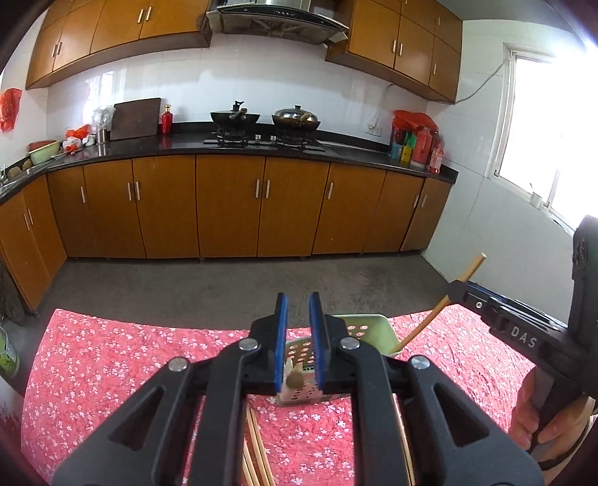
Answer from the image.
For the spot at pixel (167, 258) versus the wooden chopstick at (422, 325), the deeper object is the spot at pixel (167, 258).
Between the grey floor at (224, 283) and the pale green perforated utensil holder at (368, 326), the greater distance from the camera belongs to the grey floor.
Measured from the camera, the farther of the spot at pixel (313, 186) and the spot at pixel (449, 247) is the spot at pixel (449, 247).
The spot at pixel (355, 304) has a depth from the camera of 136 centimetres.
